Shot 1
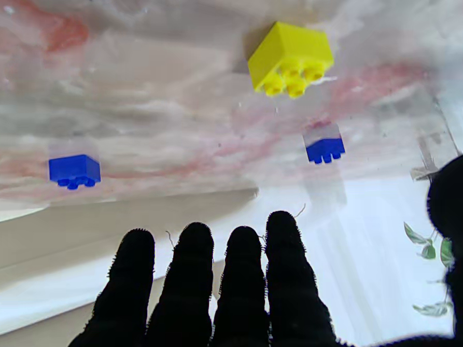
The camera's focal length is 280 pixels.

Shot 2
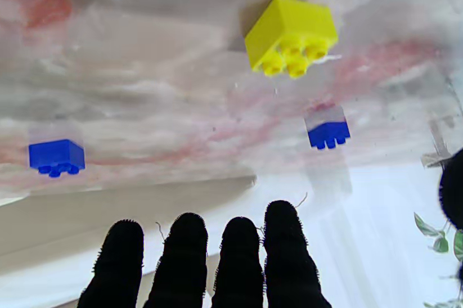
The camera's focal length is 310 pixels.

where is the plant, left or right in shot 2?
right
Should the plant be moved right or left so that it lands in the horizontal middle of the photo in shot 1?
left
